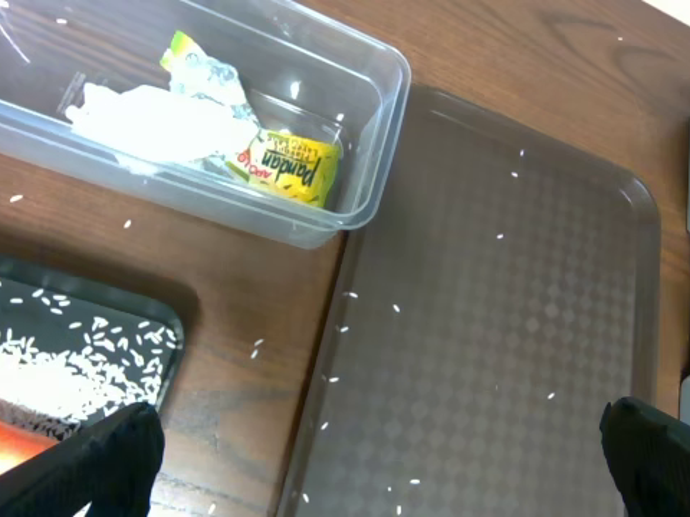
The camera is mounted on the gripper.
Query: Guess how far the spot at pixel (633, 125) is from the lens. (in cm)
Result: 47.9
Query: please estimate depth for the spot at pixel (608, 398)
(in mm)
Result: 388
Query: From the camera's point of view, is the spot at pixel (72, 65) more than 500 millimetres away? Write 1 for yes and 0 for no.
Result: 0
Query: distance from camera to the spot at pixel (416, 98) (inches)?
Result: 16.2
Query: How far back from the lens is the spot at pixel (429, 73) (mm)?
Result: 429
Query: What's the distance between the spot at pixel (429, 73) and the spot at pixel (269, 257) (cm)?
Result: 23.1
